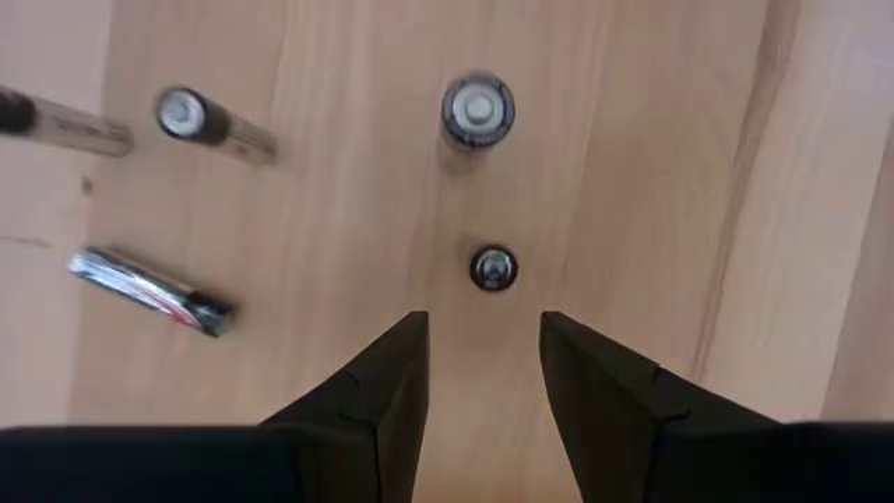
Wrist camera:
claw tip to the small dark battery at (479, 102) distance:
54 millimetres.
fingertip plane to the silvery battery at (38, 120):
10 millimetres.
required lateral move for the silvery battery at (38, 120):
Left.
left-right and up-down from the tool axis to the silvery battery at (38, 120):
104 millimetres left, 49 millimetres up.
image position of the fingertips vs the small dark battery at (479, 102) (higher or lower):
Lower.
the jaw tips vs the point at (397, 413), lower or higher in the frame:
Higher.
